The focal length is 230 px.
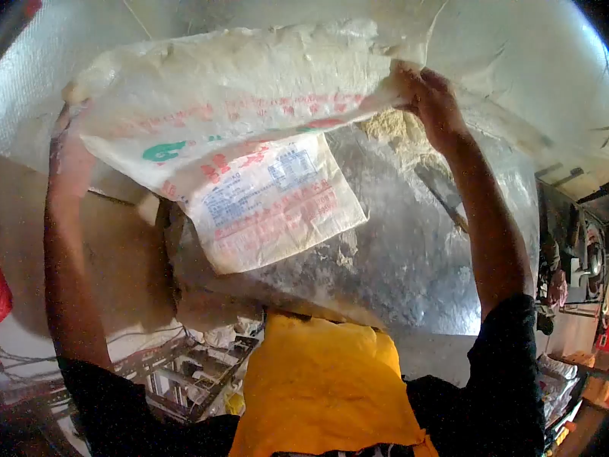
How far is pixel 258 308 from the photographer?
66.2 centimetres

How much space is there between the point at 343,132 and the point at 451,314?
0.668 m

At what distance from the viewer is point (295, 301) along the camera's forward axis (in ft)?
2.054

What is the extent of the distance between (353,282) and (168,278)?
0.725m

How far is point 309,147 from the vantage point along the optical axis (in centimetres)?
67.0

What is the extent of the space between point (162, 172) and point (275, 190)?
0.361 meters

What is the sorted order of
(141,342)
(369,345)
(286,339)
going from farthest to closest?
(141,342) > (286,339) > (369,345)

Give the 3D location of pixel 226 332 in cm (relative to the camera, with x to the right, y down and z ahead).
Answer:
(-37.9, 50.8, 102.3)

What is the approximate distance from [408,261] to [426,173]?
0.295 meters

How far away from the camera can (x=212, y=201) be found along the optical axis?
649 mm

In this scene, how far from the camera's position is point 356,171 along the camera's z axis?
68.9cm

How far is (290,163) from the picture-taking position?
0.671 m

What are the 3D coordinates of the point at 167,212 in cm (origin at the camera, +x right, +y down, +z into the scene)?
(-55.6, -6.8, 83.2)

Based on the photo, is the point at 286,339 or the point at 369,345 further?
the point at 286,339

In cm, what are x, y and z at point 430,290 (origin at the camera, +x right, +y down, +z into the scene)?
(37.3, 18.2, 60.3)

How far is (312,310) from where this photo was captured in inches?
24.43

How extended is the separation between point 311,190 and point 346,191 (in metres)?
0.100

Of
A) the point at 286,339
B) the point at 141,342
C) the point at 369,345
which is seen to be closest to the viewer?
the point at 369,345

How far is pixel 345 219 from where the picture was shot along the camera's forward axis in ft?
2.095

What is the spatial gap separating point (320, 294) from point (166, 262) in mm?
644

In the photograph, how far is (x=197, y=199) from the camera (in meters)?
0.601
